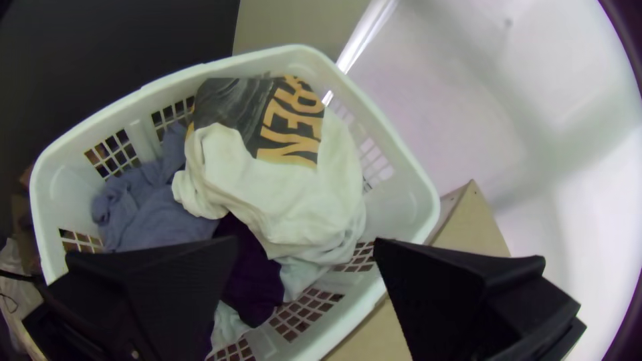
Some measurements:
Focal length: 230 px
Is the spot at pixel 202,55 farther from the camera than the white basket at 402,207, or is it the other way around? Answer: the spot at pixel 202,55
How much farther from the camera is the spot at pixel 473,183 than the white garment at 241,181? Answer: 144 millimeters
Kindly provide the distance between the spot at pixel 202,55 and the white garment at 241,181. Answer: 883 millimeters
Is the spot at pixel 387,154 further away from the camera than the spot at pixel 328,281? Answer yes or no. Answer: yes
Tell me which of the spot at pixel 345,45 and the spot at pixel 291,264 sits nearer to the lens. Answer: the spot at pixel 291,264
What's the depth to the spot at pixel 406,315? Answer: 75 millimeters
